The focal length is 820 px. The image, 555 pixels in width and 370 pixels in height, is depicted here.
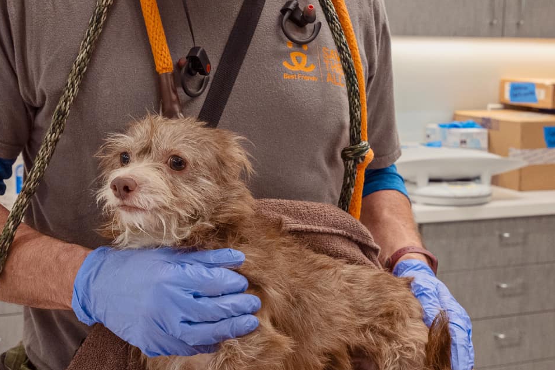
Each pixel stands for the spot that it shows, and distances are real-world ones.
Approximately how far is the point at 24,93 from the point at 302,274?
512mm

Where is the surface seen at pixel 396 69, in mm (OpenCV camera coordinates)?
(611, -597, 4232)

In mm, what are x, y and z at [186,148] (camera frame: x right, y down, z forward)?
(-123, -50, 1102)

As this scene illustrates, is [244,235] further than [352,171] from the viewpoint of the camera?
No

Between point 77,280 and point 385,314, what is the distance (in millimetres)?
446

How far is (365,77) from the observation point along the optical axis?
59.0 inches

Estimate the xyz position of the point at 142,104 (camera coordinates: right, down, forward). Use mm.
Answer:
(-211, -125, 1266)

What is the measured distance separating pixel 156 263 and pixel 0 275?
0.24 metres

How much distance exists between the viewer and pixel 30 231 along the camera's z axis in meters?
1.21

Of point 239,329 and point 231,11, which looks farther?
point 231,11

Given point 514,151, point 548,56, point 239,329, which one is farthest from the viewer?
point 548,56

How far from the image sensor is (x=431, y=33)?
3821 millimetres

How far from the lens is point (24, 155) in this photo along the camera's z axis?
1369 mm

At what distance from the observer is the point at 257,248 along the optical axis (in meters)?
1.16

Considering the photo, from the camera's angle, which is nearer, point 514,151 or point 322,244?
point 322,244

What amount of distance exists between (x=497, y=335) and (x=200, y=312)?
2900 mm

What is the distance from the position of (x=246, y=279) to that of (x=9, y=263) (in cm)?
35

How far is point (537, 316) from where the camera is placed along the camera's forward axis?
3.81m

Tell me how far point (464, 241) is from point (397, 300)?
2.37 metres

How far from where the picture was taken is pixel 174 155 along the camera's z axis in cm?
110

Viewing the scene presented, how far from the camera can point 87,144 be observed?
1.26 metres

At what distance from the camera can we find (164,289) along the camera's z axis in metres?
1.06

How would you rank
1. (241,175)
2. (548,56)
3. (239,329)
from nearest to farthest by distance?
(239,329) → (241,175) → (548,56)
